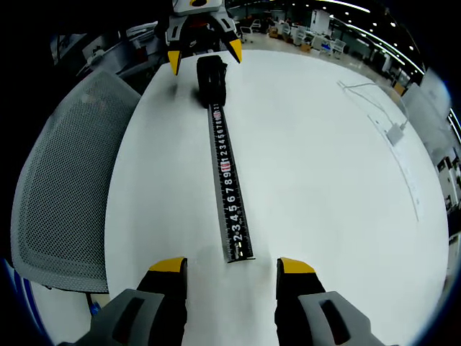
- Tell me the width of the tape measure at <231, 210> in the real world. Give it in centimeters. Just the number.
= 2.5
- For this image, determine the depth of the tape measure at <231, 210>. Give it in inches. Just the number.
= 6.0
